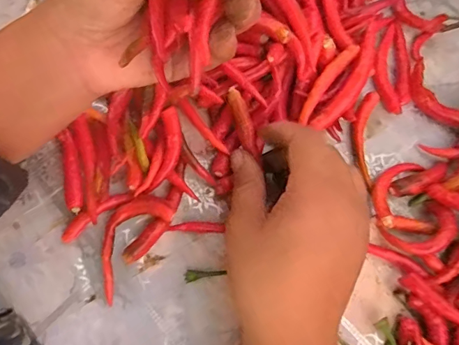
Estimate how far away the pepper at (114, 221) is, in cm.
26.8
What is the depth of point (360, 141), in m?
0.295
